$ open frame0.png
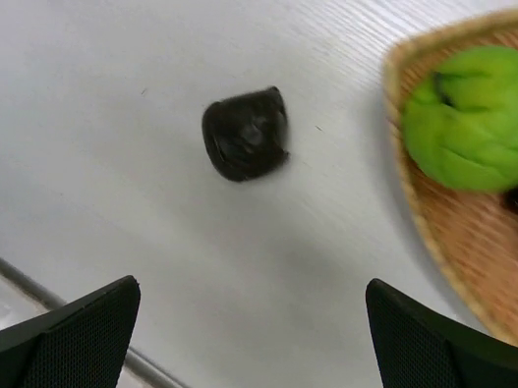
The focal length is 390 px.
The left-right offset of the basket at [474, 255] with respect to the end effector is 0.139 metres right.
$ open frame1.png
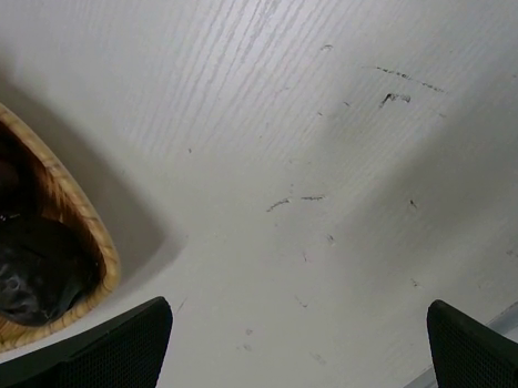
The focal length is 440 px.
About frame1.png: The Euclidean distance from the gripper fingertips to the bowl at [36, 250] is 0.167 metres.
